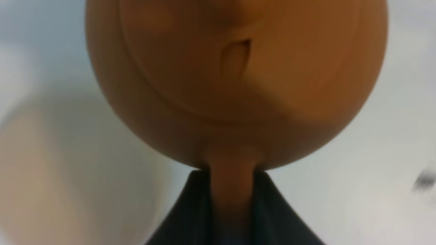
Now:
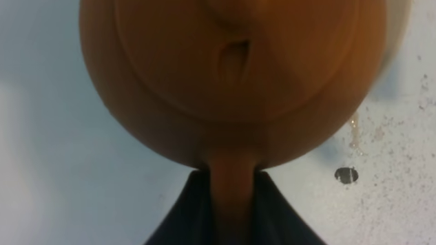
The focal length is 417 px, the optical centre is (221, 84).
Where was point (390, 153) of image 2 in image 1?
hidden
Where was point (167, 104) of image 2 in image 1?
moved
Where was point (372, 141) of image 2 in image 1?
hidden
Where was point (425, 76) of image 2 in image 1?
hidden
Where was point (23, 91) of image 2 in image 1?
out of view
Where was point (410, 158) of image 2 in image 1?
hidden
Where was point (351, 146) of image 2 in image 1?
hidden
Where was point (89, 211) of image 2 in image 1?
out of view
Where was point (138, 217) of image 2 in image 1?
out of view
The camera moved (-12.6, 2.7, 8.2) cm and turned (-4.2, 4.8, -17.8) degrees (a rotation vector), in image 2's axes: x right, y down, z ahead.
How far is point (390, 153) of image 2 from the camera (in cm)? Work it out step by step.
Same point in image 1: hidden, so can't triangulate
Depth ~ 16.5 cm
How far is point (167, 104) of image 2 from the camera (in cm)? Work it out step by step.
Same point in image 1: it moved, so can't triangulate
Depth ~ 10.2 cm
